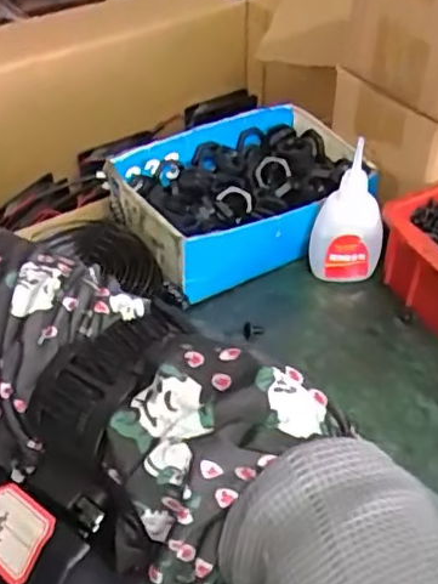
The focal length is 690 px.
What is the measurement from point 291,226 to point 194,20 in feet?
1.56

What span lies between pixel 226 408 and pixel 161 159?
327 millimetres

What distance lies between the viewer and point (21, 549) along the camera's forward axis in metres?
0.23

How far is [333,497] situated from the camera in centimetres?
16.3

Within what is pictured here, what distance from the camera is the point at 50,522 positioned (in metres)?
0.23

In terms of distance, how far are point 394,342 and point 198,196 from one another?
0.538 feet

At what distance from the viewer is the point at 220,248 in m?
0.42

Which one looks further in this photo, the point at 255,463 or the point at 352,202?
the point at 352,202

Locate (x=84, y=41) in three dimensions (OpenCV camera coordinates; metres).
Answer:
(-0.165, -0.307, 0.843)

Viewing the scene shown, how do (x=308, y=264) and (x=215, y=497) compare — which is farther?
(x=308, y=264)

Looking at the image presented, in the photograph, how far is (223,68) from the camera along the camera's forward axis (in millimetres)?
860

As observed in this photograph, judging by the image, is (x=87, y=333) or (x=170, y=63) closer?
(x=87, y=333)

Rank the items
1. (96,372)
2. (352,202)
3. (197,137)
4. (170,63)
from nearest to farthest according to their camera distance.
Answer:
(96,372) → (352,202) → (197,137) → (170,63)

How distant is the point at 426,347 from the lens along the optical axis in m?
0.42

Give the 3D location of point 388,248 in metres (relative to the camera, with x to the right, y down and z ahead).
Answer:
(0.106, -0.027, 0.423)

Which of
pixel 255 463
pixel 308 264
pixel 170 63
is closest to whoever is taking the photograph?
pixel 255 463

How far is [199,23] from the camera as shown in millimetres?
813

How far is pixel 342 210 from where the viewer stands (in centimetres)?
41.4

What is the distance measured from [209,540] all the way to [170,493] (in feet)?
0.06

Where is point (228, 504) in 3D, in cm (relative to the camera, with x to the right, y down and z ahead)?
(0.3, 5.5, 18.0)

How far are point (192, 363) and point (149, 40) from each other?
70.7 centimetres

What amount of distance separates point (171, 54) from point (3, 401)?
688mm

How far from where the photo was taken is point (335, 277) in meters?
0.45
